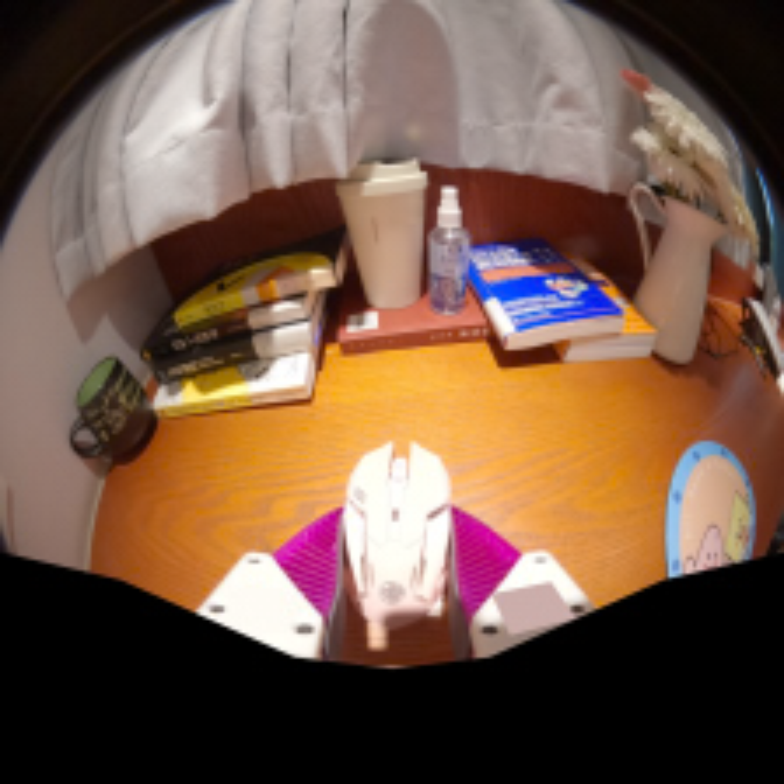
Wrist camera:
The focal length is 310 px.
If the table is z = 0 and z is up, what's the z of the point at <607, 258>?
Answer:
It's 3.9cm up.
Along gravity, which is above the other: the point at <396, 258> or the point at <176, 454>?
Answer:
It's the point at <396, 258>.
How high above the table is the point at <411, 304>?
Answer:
Its height is 2.6cm.
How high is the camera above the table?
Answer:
The camera is at 20.7cm.
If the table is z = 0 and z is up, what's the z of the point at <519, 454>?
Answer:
Its height is 0.0cm.
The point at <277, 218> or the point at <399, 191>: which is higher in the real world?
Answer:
It's the point at <399, 191>.
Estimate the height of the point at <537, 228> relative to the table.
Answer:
It's 8.0cm up.
